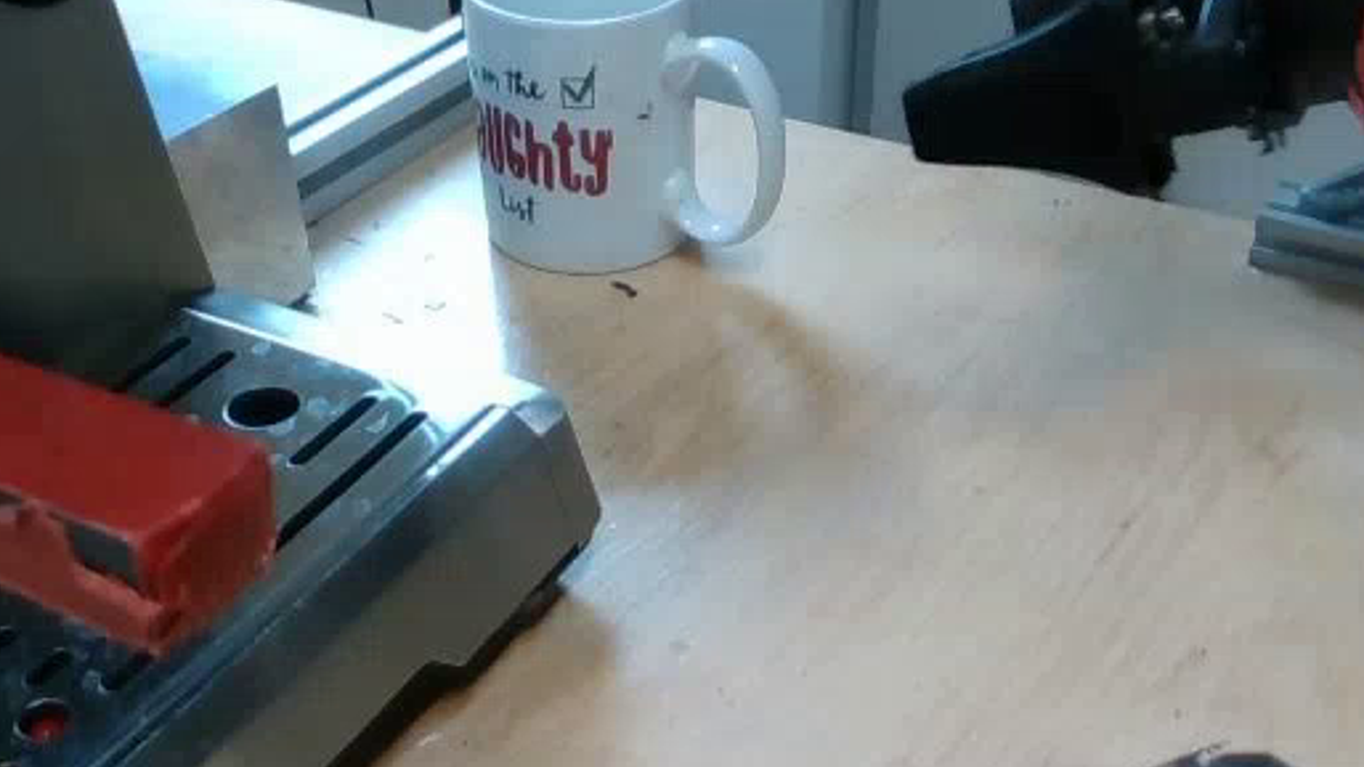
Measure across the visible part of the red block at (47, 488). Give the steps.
Real size ≈ 2.4 cm
Edges: (13, 590), (83, 384)
Apparent size = √((83 − 13)² + (590 − 384)²) = 218 px
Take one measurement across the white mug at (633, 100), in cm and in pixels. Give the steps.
Real size ≈ 10.6 cm
Edges: (478, 119), (771, 85)
Apparent size = √((771 − 478)² + (119 − 85)²) = 295 px
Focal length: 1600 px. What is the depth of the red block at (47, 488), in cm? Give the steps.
Depth = focal length × real size ÷ apparent size = 1600 × 2.4 ÷ 218 = 17.6 cm
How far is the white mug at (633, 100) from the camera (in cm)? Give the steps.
Depth = focal length × real size ÷ apparent size = 1600 × 10.6 ÷ 295 = 57.5 cm
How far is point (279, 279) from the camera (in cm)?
56.4
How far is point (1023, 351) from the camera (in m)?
0.55
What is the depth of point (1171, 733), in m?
0.41
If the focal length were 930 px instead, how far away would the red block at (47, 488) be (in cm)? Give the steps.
Depth = focal length × real size ÷ apparent size = 930 × 2.4 ÷ 218 = 10.2 cm
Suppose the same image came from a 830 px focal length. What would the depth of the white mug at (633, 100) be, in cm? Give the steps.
Depth = focal length × real size ÷ apparent size = 830 × 10.6 ÷ 295 = 29.8 cm
